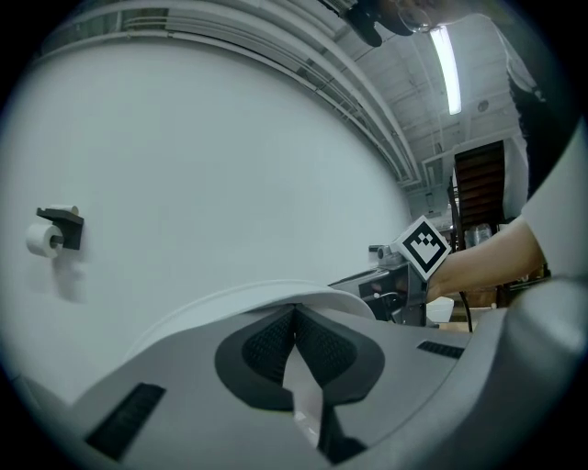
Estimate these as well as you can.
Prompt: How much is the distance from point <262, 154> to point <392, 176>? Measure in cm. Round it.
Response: They're about 277 cm apart.

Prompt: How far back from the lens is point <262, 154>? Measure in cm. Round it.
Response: It's 59 cm away.

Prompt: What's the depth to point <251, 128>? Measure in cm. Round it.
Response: The camera is 57 cm from point <251, 128>.

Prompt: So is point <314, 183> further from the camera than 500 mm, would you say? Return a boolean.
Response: True

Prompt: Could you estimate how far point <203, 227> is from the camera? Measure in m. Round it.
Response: The camera is 0.41 m from point <203, 227>.

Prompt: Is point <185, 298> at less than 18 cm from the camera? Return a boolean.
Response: False

